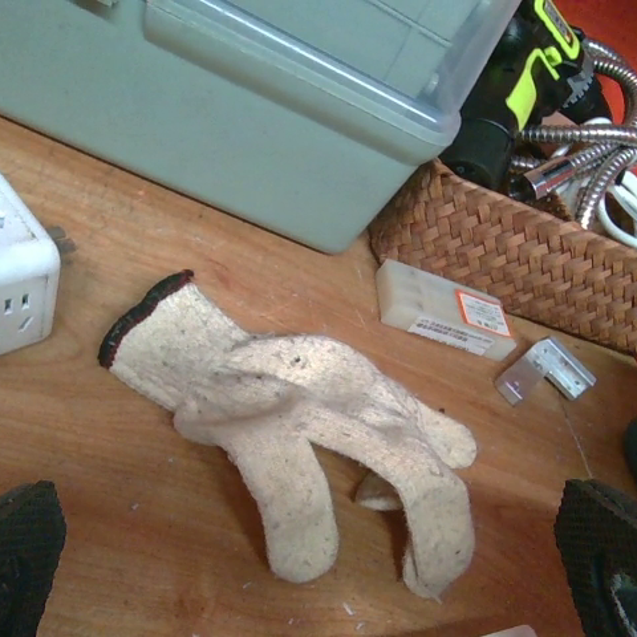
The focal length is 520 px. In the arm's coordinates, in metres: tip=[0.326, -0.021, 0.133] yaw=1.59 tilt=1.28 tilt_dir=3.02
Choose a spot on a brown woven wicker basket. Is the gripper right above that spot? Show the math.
Brown woven wicker basket: pixel (559, 275)
Spot straight below the gripper: below the image
Gap right in the image ~ 0.221 m
Gap up in the image ~ 0.243 m
Image right, in the arm's axes = (cos(yaw), sin(yaw)) = (cos(1.59), sin(1.59)) = (-0.019, 1.000)
Image up, in the arm's axes = (-sin(yaw), cos(yaw)) = (-1.000, -0.019)
Move = gap right * image right + gap up * image up = 0.221 * (-0.019, 1.000) + 0.243 * (-1.000, -0.019) = (-0.247, 0.216) m
Goal = tip + move = (0.326, -0.021) + (-0.247, 0.216) = (0.079, 0.195) m
Length of the move = sqrt((-0.247)**2 + 0.216**2) = 0.328 m
Lined up (within 0.02 m)? 0.328 >= 0.02, so no
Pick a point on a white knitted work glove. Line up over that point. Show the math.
White knitted work glove: pixel (256, 397)
Spot straight below the gripper: below the image
Gap right in the image ~ 0.017 m
Gap up in the image ~ 0.098 m
Image right, in the arm's axes = (cos(yaw), sin(yaw)) = (cos(1.59), sin(1.59)) = (-0.019, 1.000)
Image up, in the arm's axes = (-sin(yaw), cos(yaw)) = (-1.000, -0.019)
Move = gap right * image right + gap up * image up = 0.017 * (-0.019, 1.000) + 0.098 * (-1.000, -0.019) = (-0.098, 0.015) m
Goal = tip + move = (0.326, -0.021) + (-0.098, 0.015) = (0.228, -0.006) m
Length of the move = sqrt((-0.098)**2 + 0.015**2) = 0.099 m
Already lined up (within 0.02 m)? 0.099 >= 0.02, so no
